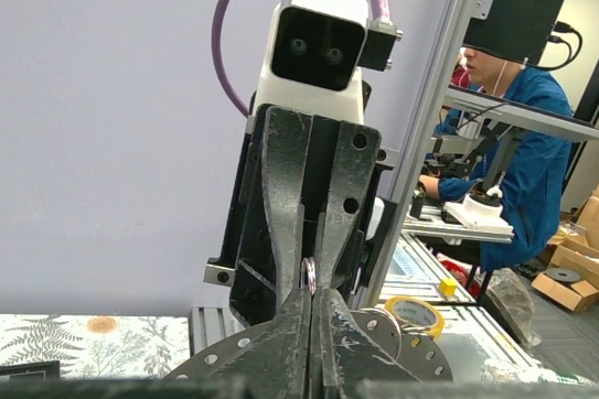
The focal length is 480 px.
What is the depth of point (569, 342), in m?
2.705
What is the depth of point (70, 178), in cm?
63.1
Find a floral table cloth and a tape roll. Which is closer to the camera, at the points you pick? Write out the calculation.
Floral table cloth: at (103, 345), depth ≈ 65.3 cm
Tape roll: at (424, 316), depth ≈ 83.2 cm
Compare the depths: 65.3 < 83.2
Answer: floral table cloth
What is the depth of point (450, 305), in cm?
97.0
